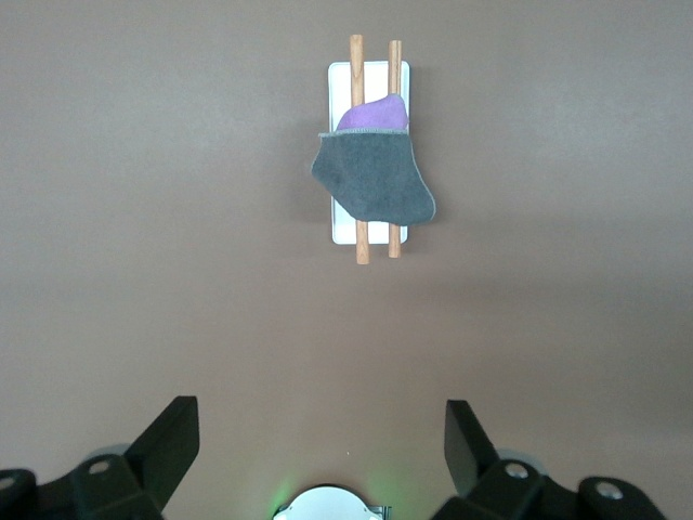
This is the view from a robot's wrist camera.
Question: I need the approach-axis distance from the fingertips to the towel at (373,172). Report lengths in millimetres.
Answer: 305 mm from the fingertips.

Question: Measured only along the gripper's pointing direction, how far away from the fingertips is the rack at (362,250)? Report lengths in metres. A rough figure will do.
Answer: Roughly 0.32 m.

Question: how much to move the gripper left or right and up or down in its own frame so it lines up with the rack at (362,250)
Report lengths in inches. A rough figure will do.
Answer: The gripper should go 1 in right and 2 in up.

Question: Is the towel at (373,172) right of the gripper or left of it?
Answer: Right, as far as I can tell.

